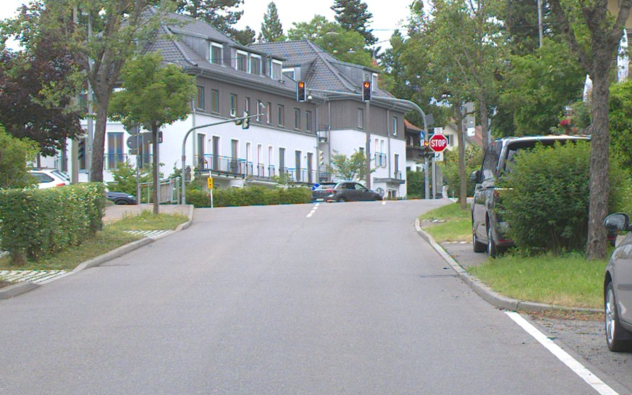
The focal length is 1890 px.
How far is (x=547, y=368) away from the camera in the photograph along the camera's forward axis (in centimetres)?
1423

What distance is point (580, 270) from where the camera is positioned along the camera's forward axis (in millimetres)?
21765

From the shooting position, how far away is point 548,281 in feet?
69.7

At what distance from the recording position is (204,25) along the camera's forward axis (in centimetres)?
3742

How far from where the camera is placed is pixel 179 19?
37496 mm

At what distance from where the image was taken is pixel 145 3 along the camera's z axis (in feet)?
130

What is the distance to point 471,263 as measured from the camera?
28.7 meters

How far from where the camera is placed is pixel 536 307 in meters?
19.1

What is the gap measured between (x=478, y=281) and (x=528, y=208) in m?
1.22

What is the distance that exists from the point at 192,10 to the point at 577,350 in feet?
73.7

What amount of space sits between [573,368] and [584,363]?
17.8 inches

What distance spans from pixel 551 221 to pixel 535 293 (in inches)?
188

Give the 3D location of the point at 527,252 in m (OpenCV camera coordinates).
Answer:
(2.83, 0.73, 25.23)

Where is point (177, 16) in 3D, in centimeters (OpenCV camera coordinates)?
(-277, -361, 3782)

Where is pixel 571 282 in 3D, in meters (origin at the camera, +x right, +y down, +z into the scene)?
(2.77, 0.92, 20.46)

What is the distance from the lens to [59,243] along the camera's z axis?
98.1ft
